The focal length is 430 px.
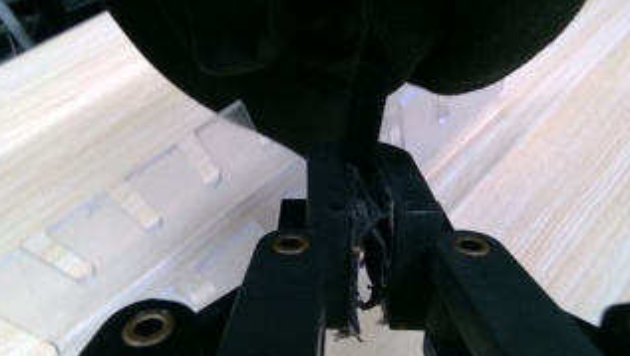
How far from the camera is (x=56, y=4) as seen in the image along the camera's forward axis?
0.976 meters

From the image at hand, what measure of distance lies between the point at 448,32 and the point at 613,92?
0.890 ft

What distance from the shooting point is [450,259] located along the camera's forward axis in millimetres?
71

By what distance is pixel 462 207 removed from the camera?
0.244 metres

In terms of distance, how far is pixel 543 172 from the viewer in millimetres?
251

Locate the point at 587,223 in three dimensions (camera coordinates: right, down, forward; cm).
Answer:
(14.5, 2.4, 22.7)

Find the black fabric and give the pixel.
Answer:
[346,20]

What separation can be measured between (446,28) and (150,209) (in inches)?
7.37

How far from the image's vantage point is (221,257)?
242 millimetres

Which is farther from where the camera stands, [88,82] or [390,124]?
[88,82]

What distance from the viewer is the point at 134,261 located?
226 millimetres

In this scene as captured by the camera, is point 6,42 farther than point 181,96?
Yes

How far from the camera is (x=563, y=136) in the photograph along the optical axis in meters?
0.266

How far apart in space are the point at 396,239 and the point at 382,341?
5.63 inches

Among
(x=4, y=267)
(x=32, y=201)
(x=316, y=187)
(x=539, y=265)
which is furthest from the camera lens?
(x=32, y=201)

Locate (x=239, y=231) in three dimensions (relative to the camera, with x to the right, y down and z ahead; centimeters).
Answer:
(-4.3, 3.1, 25.1)

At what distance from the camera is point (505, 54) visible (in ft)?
0.256

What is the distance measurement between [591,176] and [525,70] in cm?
9.8
